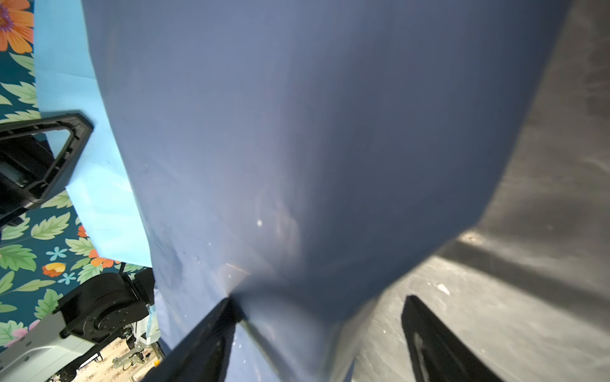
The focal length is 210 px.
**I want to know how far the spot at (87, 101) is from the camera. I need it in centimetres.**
18.7

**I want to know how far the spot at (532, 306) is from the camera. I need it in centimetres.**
9.0

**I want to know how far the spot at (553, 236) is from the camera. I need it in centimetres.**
7.9

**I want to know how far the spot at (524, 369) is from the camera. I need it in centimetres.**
10.1

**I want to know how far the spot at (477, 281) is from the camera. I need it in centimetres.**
10.1

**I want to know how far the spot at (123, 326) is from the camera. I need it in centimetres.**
33.1

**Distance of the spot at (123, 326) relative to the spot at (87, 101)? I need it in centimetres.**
32.6

